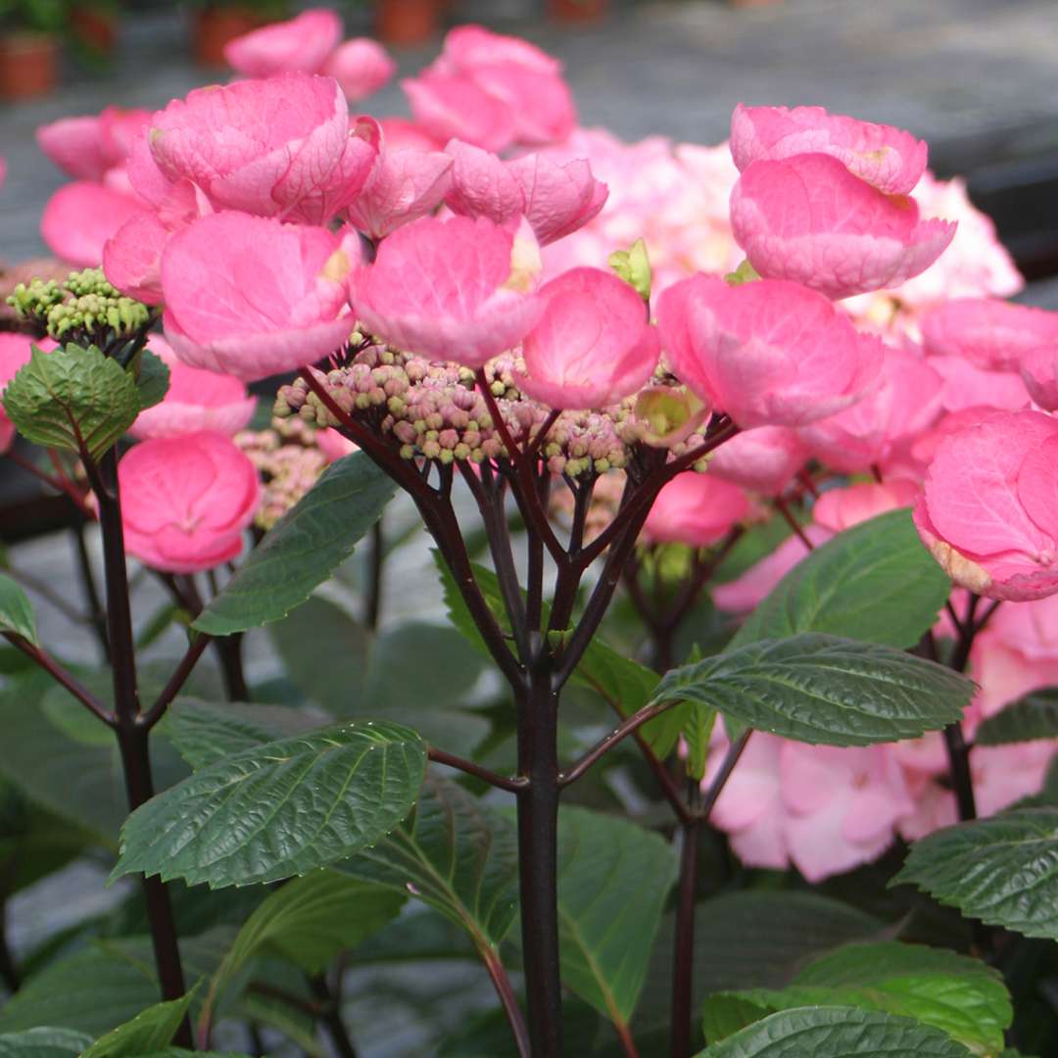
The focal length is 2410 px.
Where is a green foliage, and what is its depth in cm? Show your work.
Pixel: (824, 691)
Opposite edges: (662, 678), (967, 700)
Apparent size = √((967 - 662)² + (700 - 678)²) = 306 px
Physical size ≈ 6.3 cm
Distance from the camera = focal length × physical size / apparent size = 2410 × 6.3 / 306 = 49.6 cm
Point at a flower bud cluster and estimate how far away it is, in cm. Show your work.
Pixel: (462, 412)
Opposite edges: (281, 387), (700, 441)
Apparent size = √((700 - 281)² + (441 - 387)²) = 422 px
Physical size ≈ 8.5 cm
Distance from the camera = focal length × physical size / apparent size = 2410 × 8.5 / 422 = 48.5 cm
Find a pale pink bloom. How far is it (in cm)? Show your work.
Pixel: (262, 147)
Opposite edges: (139, 156), (375, 149)
Apparent size = √((375 - 139)² + (156 - 149)²) = 236 px
Physical size ≈ 4.7 cm
Distance from the camera = focal length × physical size / apparent size = 2410 × 4.7 / 236 = 48.0 cm
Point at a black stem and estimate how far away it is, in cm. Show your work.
Pixel: (130, 724)
Opposite edges: (101, 461), (181, 1045)
Apparent size = √((181 - 101)² + (1045 - 461)²) = 589 px
Physical size ≈ 13.7 cm
Distance from the camera = focal length × physical size / apparent size = 2410 × 13.7 / 589 = 56.1 cm
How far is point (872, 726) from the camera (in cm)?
48.8
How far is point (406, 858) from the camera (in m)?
0.568
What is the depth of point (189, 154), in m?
0.472
